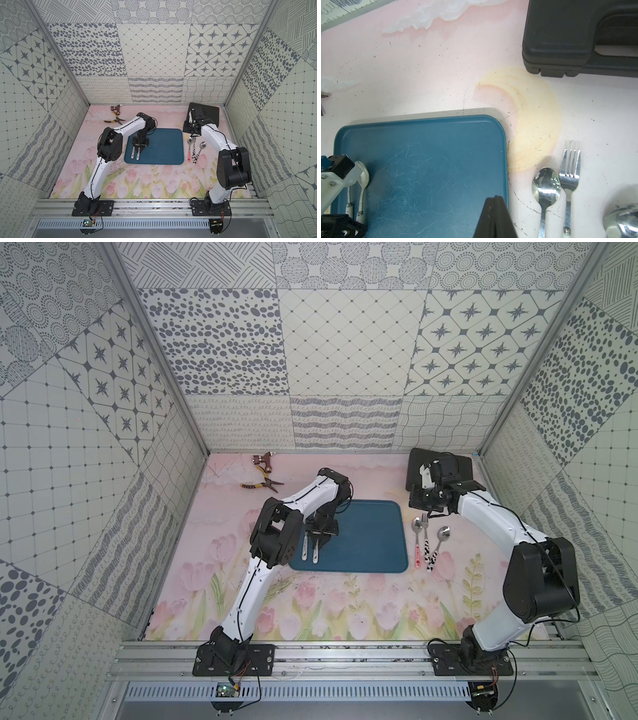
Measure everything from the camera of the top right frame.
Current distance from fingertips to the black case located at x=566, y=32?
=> 16.3 cm
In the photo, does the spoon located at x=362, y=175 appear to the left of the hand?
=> Yes
